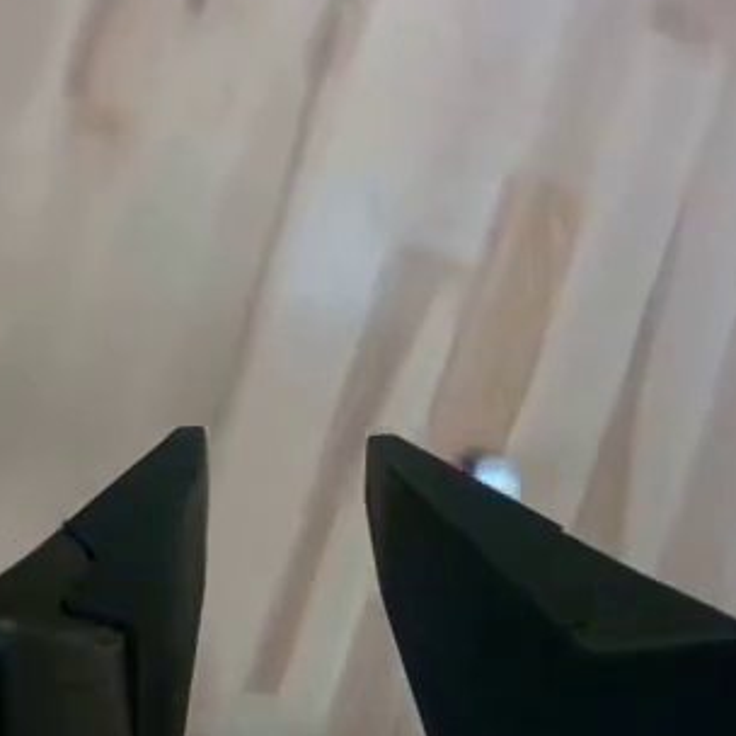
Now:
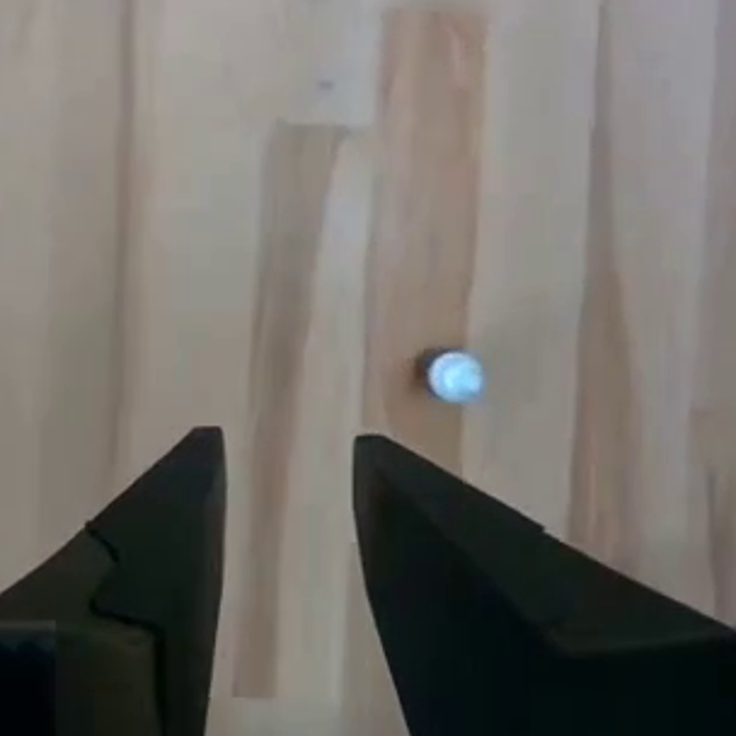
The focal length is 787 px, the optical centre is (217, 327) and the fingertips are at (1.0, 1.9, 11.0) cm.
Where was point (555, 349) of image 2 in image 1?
[572, 473]
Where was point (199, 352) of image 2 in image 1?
[289, 410]
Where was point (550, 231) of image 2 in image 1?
[593, 379]
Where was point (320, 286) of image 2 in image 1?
[401, 379]
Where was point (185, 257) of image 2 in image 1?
[298, 333]
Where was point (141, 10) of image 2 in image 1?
[318, 124]
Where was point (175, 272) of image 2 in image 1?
[287, 343]
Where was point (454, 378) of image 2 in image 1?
[490, 477]
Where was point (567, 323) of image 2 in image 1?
[586, 454]
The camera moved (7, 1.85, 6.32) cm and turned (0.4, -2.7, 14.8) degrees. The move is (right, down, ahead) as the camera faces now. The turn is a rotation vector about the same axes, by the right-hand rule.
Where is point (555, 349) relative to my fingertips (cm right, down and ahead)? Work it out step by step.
In image 1: (572, 473)
Lens distortion: small
Without the rotation = (572, 473) rotated by (-0.4, 2.7, -14.8) degrees = (645, 379)
Disparity in x = 645 - 555 = 90 px
Pixels from centre = 645 - 217 = 428 px
Depth = (focal length * move right - pixels from centre * move ahead) / disparity = (787 * 7 - 428 * 6.32) / 90 = (5509 - 2704.96) / 90 = 2804.04 / 90 = 31.2 cm
Right of the camera = (x - centre x) * depth / focal length = (555 - 217) * 31.2 / 787 = 13.4 cm
Down from the camera = (y - centre y) * depth / focal length = (349 - 327) * 31.2 / 787 = 0.9 cm
Offset = (right, down, depth) - fingertips = (13.4, 0.9, 31.2) - (1.0, 1.9, 11.0) = (12.4, -1.0, 20.2) cm
If I closed now, would that point be between the fingertips? no
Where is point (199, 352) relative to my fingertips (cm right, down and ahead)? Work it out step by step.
In image 1: (289, 410)
Lens distortion: small
Without the rotation = (289, 410) rotated by (-0.4, 2.7, -14.8) degrees = (346, 390)
Disparity in x = 346 - 199 = 147 px
Pixels from centre = 346 - 217 = 129 px
Depth = (focal length * move right - pixels from centre * move ahead) / disparity = (787 * 7 - 129 * 6.32) / 147 = (5509 - 815.28) / 147 = 4693.72 / 147 = 31.9 cm
Right of the camera = (x - centre x) * depth / focal length = (199 - 217) * 31.9 / 787 = -0.7 cm
Down from the camera = (y - centre y) * depth / focal length = (352 - 327) * 31.9 / 787 = 1.0 cm
Offset = (right, down, depth) - fingertips = (-0.7, 1.0, 31.9) - (1.0, 1.9, 11.0) = (-1.7, -0.9, 20.9) cm
If I closed now, would that point be between the fingertips? no
